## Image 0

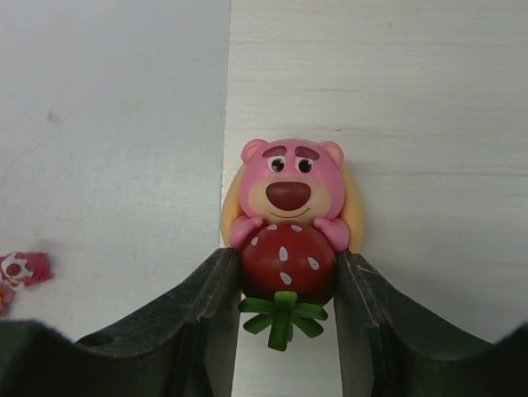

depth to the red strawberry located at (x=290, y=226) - 5.3 in.
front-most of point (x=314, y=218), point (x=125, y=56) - Point (x=314, y=218).
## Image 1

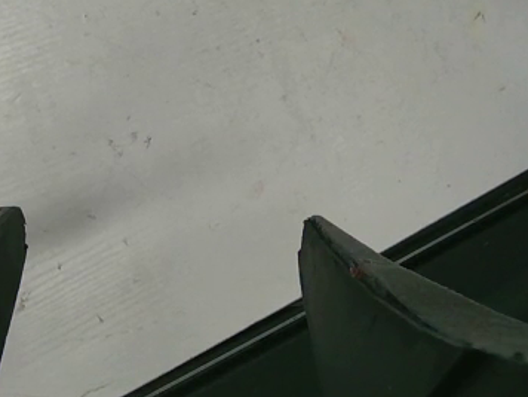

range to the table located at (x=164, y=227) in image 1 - 11.7 in.
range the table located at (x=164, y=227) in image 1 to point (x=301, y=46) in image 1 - 5.0 in.
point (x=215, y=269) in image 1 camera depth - 12.3 in.
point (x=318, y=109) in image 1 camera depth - 13.1 in.
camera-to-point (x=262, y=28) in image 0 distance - 7.4 in.
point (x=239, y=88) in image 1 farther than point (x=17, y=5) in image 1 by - 2.1 in.
